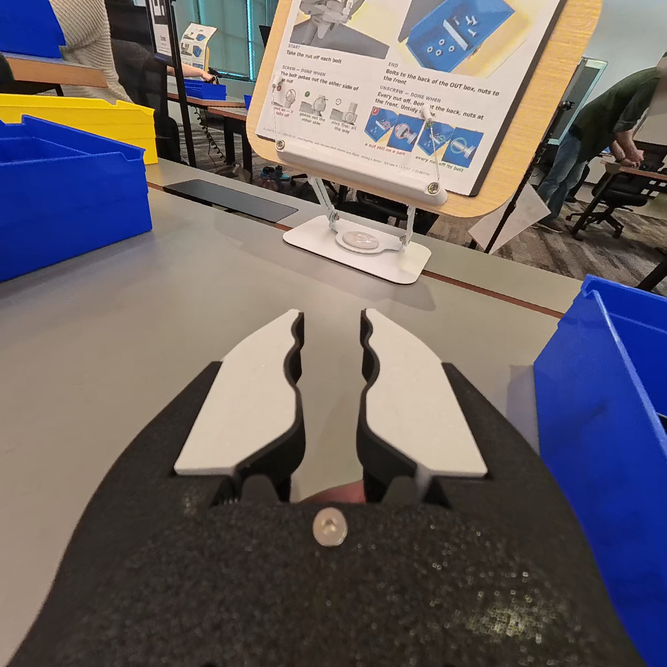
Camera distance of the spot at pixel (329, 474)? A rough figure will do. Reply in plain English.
The range from the camera to the spot at pixel (329, 474) is 19 cm.
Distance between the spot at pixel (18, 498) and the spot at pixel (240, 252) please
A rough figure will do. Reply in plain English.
The straight-line distance between the spot at pixel (18, 498) and the spot at pixel (240, 252) is 33 cm.
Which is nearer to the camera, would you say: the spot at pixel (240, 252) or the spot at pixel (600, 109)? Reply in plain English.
Depth-wise, of the spot at pixel (240, 252) and the spot at pixel (600, 109), the nearer is the spot at pixel (240, 252).
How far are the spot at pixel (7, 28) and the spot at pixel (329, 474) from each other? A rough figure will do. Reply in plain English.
In the real scene, the spot at pixel (7, 28) and the spot at pixel (329, 474) are separated by 107 cm, point to point.
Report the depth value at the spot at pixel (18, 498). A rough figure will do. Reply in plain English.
From the viewpoint of this photo, the spot at pixel (18, 498) is 15 cm away.
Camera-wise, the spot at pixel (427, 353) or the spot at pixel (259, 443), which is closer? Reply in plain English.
Of the spot at pixel (427, 353) and the spot at pixel (259, 443), the lower depth value goes to the spot at pixel (259, 443).
